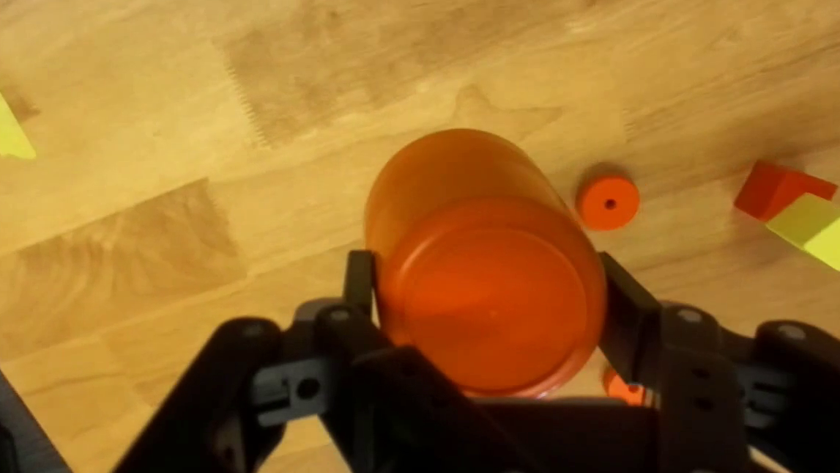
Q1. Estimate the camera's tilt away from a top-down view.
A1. 21 degrees

